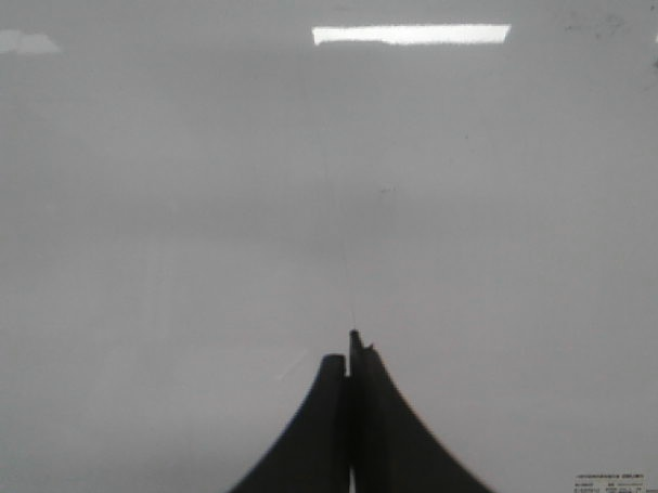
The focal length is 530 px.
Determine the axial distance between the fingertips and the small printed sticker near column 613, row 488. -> 200 millimetres.
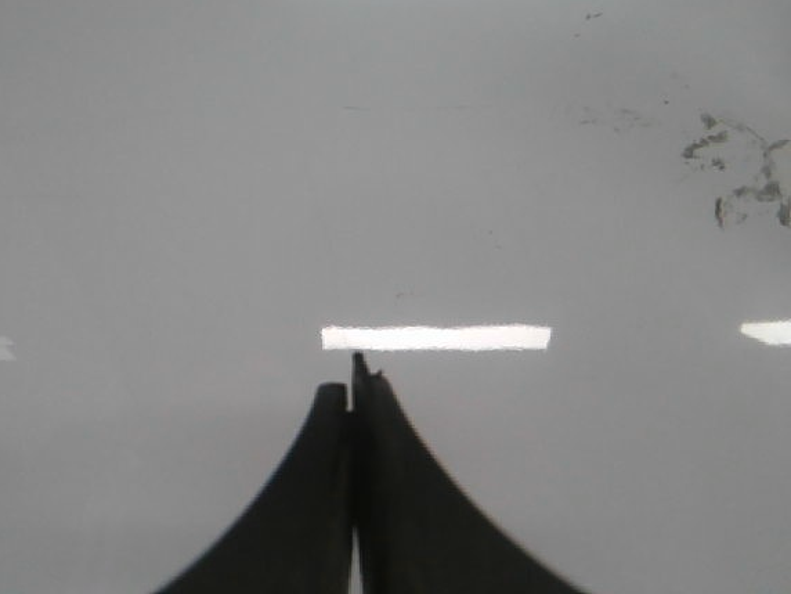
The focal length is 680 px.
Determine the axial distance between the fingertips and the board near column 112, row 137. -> 255 millimetres.
